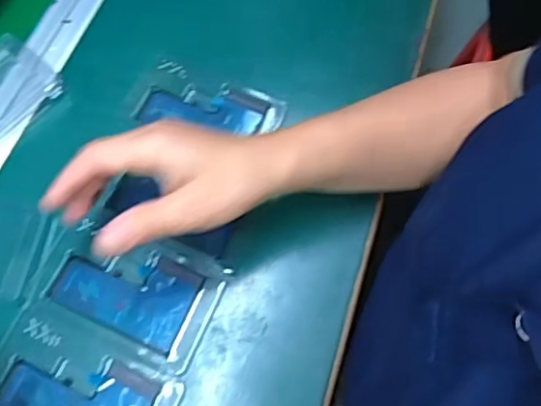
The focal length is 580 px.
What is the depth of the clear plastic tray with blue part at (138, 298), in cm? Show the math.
Opposite edges: (66, 254), (204, 328)
Physical span ≈ 11.5 cm
Apparent span = √((204 - 66)² + (328 - 254)²) = 157 px
Depth = focal length · physical span / apparent span = 580 · 11.5 / 157 = 42.5 cm
